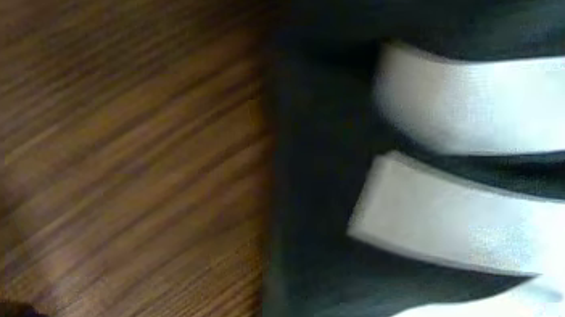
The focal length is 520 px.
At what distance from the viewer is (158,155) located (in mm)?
104

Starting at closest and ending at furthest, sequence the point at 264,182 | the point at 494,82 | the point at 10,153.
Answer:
the point at 494,82 → the point at 10,153 → the point at 264,182

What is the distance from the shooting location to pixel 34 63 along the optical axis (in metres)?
0.090

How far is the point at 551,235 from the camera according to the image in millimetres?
79

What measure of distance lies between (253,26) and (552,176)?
0.208 feet

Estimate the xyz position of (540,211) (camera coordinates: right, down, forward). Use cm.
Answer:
(3.9, 0.8, 7.7)

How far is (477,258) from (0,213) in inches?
3.15

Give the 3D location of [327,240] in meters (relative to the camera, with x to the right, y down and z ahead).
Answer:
(0.007, 0.013, 0.084)

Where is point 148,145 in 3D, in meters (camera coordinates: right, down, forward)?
(-0.026, -0.003, 0.103)

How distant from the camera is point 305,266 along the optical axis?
88mm

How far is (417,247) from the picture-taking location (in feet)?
0.258

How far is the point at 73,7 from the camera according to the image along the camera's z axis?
9.1 cm

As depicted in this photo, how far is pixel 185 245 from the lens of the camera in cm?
11.3

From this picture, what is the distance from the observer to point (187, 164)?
0.355 feet

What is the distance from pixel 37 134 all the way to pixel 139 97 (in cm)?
1.8

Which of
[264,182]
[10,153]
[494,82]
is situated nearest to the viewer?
[494,82]

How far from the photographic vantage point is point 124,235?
105 mm

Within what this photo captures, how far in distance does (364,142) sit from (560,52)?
0.100 ft

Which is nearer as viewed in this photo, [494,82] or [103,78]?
[494,82]

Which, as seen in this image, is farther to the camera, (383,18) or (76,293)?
(76,293)

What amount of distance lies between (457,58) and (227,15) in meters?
0.052

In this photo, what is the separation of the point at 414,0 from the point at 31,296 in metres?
0.084

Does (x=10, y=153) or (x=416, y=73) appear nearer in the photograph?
(x=416, y=73)
